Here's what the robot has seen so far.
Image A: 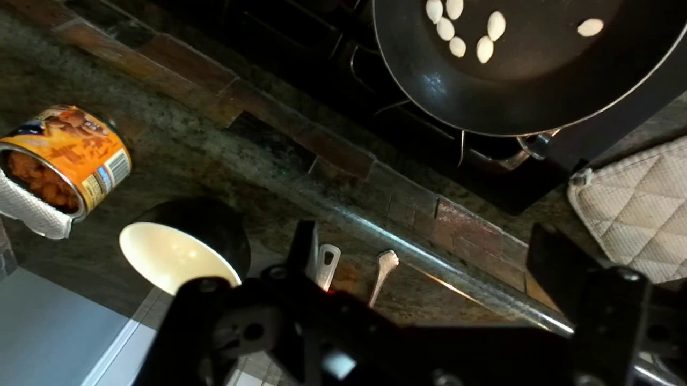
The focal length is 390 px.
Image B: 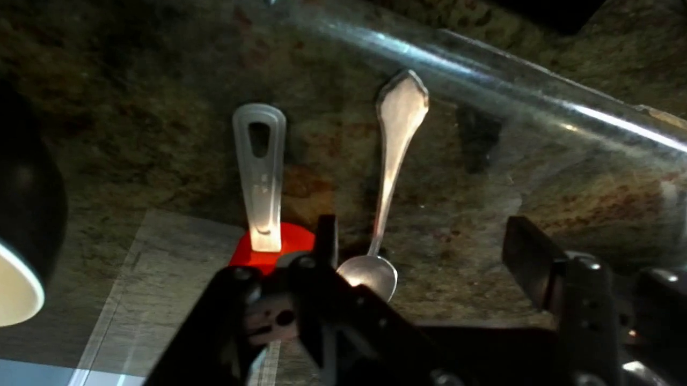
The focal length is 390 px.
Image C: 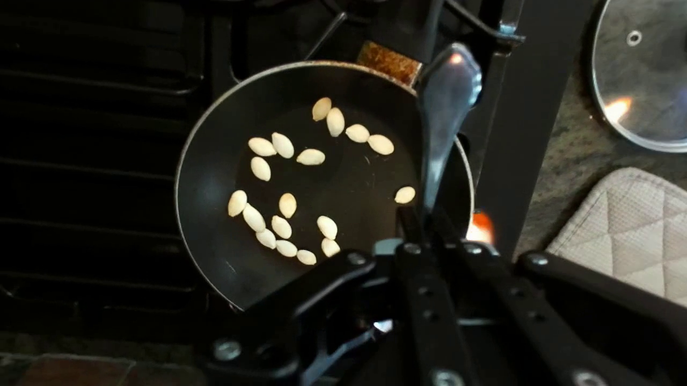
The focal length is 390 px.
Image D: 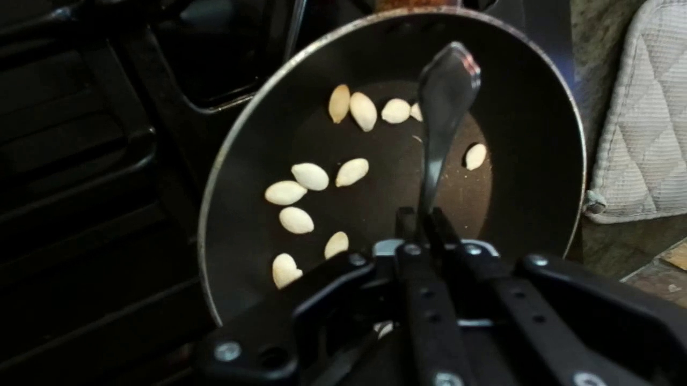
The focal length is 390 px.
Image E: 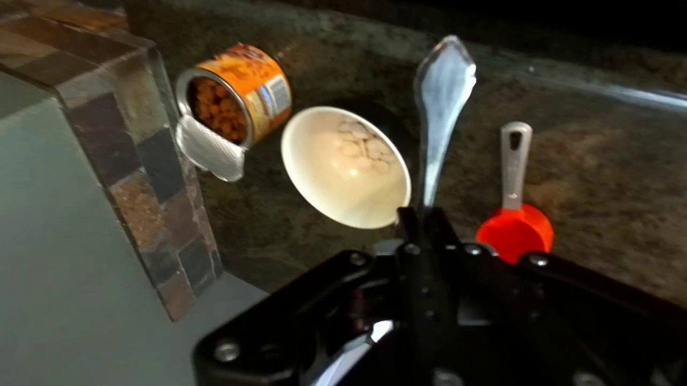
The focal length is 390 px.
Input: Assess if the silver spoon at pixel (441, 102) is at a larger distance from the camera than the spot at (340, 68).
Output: no
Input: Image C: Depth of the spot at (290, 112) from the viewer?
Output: around 27.5 cm
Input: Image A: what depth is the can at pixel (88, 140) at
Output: around 32.5 cm
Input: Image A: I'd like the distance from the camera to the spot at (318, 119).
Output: around 49.0 cm
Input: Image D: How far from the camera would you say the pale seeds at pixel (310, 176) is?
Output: around 19.9 cm
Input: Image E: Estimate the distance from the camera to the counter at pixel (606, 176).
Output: around 27.9 cm
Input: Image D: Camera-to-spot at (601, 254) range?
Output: around 40.4 cm
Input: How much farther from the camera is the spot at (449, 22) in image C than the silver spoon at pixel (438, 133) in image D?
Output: 15.4 cm
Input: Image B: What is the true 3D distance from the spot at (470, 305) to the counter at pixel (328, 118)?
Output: around 19.0 cm
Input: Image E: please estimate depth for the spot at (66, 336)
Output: around 45.9 cm
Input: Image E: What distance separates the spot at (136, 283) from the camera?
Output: around 52.6 cm
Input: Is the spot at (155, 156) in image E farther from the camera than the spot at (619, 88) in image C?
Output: yes
